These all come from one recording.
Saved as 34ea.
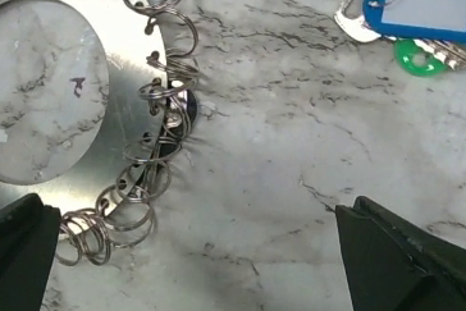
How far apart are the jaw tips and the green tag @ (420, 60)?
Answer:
0.104 m.
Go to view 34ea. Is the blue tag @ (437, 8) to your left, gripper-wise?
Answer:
No.
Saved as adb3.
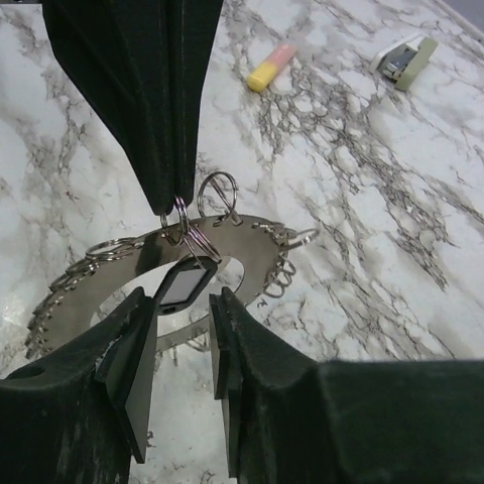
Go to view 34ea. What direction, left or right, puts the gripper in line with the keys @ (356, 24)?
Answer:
Right.
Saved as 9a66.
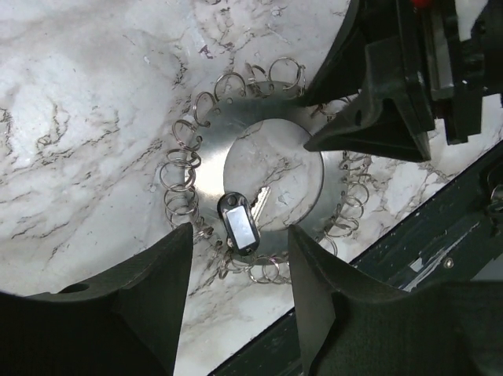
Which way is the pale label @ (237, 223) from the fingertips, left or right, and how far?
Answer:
Left 0.005 m.
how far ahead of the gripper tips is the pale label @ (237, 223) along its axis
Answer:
0.045 m.
